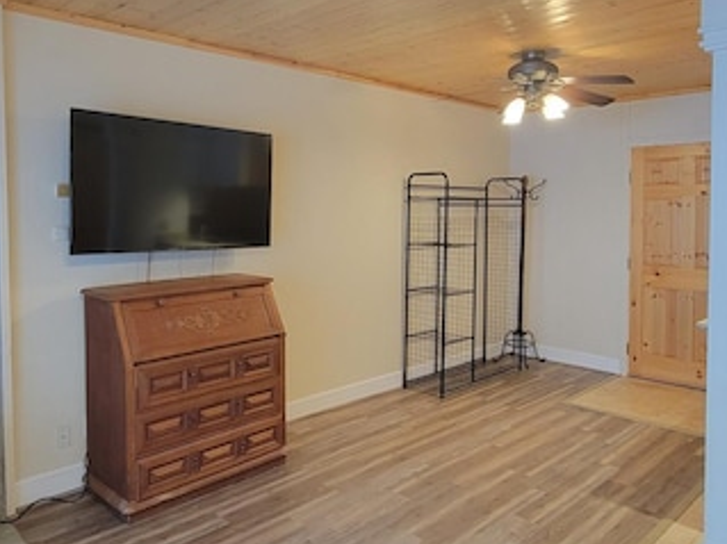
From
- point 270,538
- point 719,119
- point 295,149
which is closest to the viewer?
point 719,119

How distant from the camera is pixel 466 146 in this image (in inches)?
220

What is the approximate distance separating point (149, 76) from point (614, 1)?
2507mm

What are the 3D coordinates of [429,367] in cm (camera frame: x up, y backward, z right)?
(-83, -551, 59)

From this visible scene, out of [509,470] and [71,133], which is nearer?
[71,133]

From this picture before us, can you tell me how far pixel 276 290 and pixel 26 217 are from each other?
165cm

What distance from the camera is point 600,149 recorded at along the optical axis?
18.3 feet

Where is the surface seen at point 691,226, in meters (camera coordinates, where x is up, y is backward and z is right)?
(0.42, -5.15, 2.78)

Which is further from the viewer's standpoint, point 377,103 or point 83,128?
point 377,103

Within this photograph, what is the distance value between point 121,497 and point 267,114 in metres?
2.44

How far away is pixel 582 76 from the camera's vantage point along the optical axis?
401cm

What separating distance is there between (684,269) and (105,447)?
4689 millimetres

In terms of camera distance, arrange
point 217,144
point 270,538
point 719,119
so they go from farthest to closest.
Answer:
point 217,144, point 270,538, point 719,119

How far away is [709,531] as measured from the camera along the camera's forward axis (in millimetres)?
2402

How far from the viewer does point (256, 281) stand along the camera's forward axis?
3.55m

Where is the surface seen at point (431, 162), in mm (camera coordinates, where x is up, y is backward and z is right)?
(996, -5243, 597)

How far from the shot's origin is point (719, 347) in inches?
89.4

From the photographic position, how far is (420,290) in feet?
17.2

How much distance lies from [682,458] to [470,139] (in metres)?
3.15

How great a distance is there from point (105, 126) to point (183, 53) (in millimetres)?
753

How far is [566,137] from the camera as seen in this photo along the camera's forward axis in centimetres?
580

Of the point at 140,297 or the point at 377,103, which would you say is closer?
the point at 140,297

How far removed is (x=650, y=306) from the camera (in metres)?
5.45
